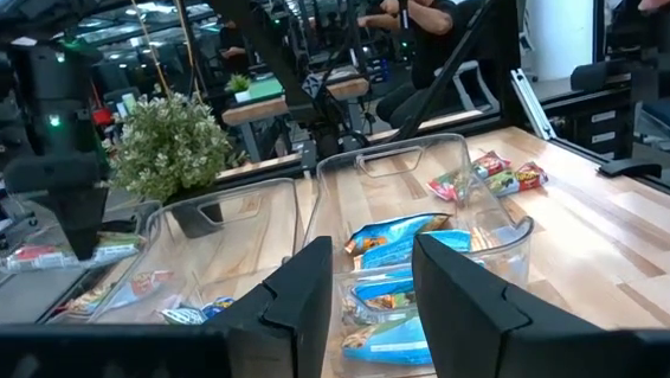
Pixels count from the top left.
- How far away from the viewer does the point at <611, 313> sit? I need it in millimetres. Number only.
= 288
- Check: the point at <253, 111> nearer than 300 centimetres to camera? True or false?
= true
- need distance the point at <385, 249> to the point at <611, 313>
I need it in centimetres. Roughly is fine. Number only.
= 20
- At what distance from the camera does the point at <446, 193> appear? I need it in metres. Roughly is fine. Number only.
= 0.51
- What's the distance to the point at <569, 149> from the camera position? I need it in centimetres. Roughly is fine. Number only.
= 58
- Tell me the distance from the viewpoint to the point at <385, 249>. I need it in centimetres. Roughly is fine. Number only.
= 41
